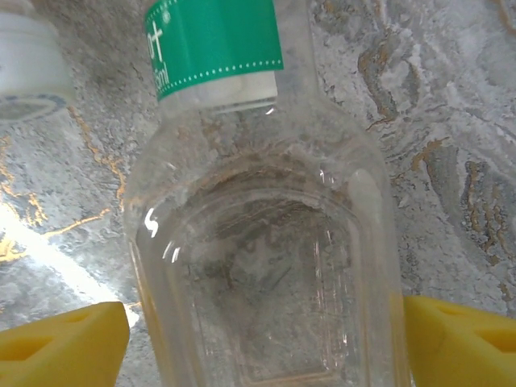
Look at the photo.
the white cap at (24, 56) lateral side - left
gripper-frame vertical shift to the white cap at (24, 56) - up 7 cm
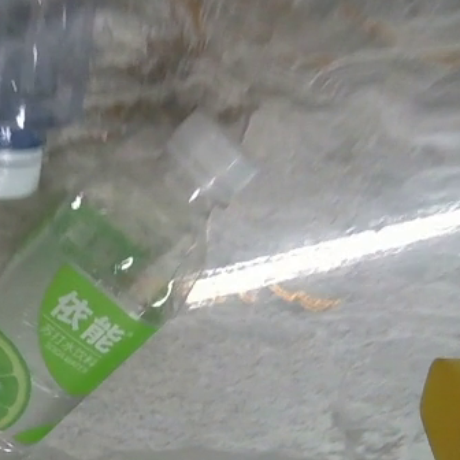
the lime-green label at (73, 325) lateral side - left
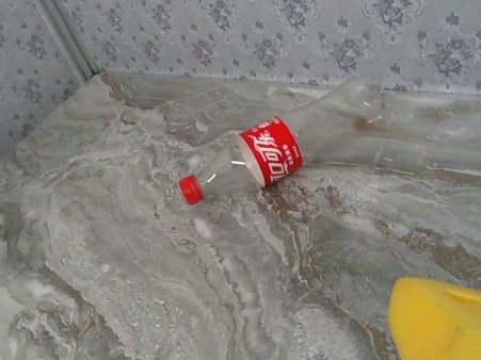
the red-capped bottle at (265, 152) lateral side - right
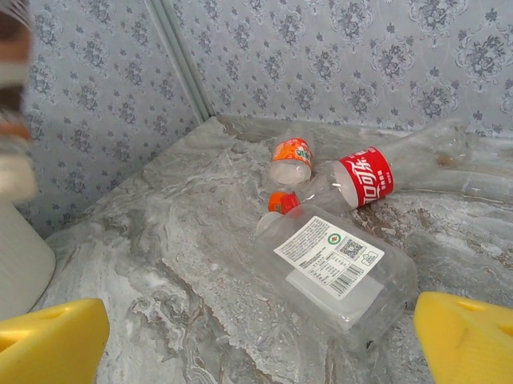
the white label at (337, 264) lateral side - right
